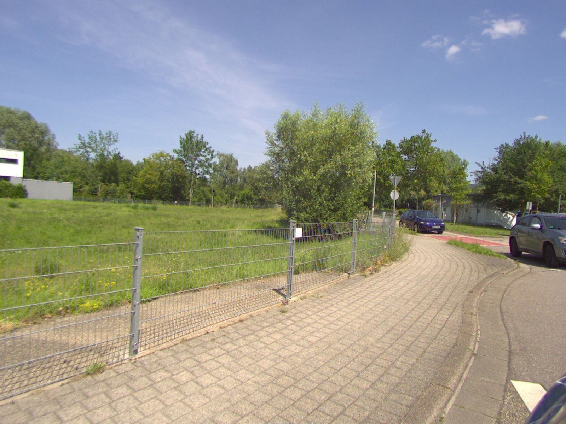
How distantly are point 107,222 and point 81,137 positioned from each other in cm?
4951

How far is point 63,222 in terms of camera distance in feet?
68.1

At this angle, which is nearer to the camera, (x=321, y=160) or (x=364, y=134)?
(x=364, y=134)

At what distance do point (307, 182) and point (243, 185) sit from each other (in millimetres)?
62833

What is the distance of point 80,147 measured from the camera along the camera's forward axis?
66757 millimetres

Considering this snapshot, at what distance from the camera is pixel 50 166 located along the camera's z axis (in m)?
64.8

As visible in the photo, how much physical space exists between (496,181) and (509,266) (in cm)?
3809

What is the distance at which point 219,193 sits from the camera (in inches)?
3093

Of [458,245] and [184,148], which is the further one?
[184,148]

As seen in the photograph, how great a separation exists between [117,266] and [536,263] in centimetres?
1216

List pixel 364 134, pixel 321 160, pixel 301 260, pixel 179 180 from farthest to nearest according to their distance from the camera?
1. pixel 179 180
2. pixel 321 160
3. pixel 364 134
4. pixel 301 260

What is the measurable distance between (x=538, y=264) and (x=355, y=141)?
355 inches

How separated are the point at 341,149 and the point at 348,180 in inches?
72.1

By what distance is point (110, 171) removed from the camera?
7223 centimetres

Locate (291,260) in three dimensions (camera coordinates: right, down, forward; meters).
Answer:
(0.18, 1.02, 7.65)

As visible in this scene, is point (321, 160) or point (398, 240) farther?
point (321, 160)

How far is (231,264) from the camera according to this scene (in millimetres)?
7999

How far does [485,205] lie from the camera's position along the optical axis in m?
47.2

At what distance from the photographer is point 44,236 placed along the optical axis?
15712mm

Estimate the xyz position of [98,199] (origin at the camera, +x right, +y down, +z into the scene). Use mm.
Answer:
(-29431, -1935, 56172)

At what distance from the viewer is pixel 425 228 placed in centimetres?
2230

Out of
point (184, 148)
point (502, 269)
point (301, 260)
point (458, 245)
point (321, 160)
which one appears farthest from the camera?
point (184, 148)

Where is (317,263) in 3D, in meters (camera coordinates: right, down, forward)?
(0.76, 1.07, 7.66)
